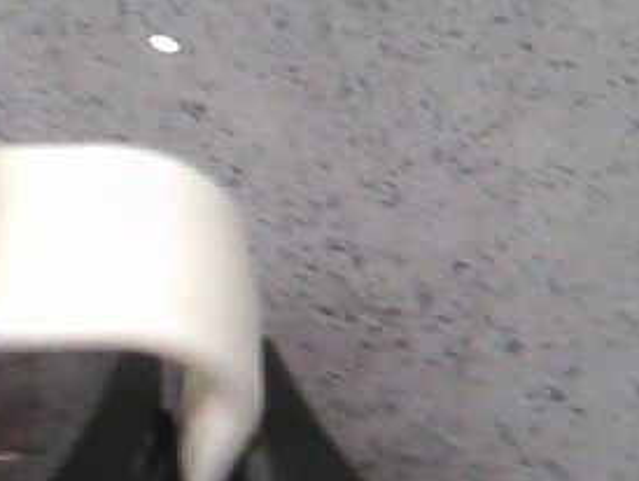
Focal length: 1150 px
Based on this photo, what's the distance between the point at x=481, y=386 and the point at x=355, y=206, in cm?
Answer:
~4.3 centimeters.
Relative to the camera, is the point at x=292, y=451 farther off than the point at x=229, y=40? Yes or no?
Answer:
No.
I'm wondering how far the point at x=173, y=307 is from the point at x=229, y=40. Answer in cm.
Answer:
~17.6 centimeters.
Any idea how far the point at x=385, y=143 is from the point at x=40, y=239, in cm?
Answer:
~15.4 centimeters.
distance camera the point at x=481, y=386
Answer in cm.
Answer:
~19.5 centimeters.
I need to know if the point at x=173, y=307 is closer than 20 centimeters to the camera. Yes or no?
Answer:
Yes.
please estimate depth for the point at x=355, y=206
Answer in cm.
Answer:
~22.0 centimeters.
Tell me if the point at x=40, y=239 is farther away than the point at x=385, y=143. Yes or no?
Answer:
No.
